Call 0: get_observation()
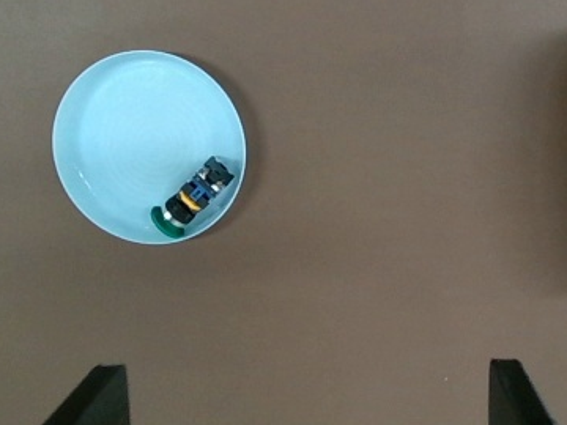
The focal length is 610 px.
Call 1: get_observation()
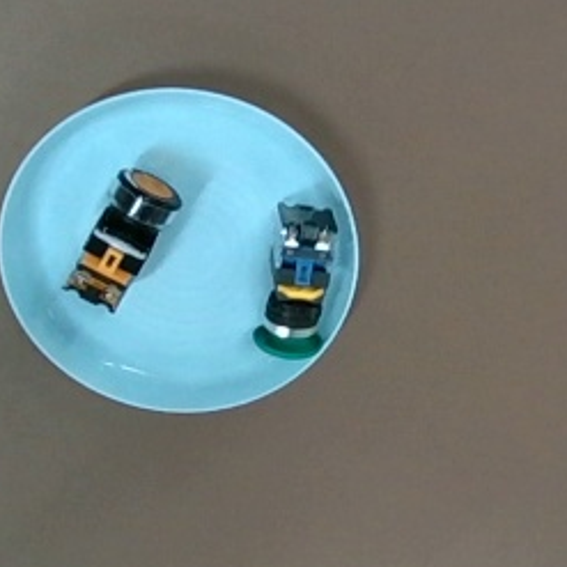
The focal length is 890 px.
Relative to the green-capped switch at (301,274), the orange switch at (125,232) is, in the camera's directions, 85 millimetres left, 20 millimetres up and 20 millimetres back.
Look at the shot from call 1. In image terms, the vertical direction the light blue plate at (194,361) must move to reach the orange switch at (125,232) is up.
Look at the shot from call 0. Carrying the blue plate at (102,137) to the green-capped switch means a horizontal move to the right in the frame.
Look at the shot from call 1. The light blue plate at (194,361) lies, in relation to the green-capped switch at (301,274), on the left side of it in the image.
